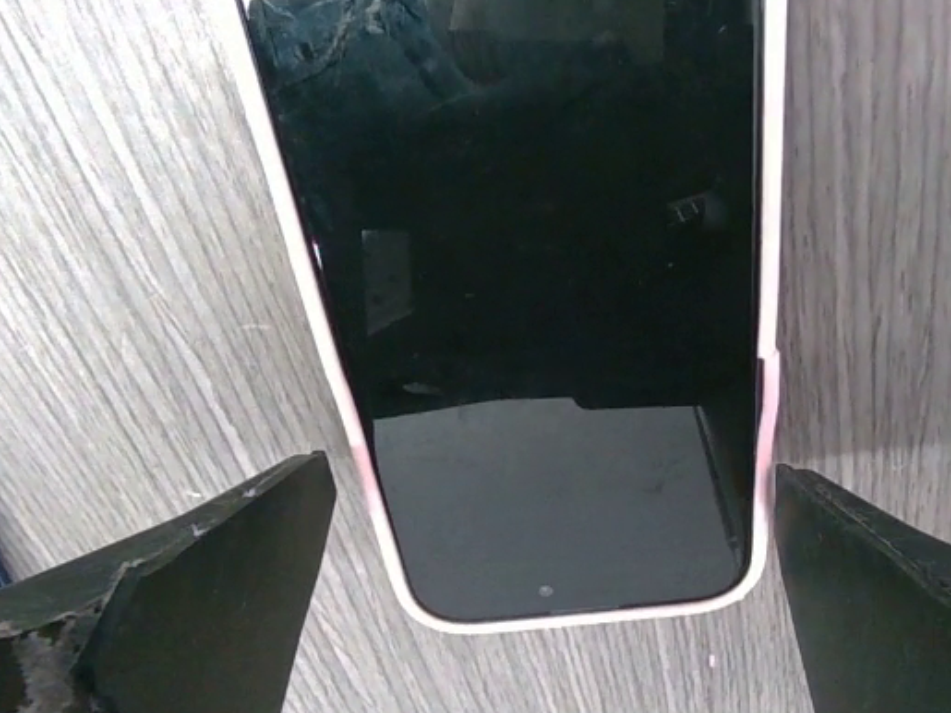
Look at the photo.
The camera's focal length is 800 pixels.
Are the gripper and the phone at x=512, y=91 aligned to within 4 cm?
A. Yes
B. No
B

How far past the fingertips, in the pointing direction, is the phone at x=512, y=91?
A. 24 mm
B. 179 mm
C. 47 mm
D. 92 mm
A

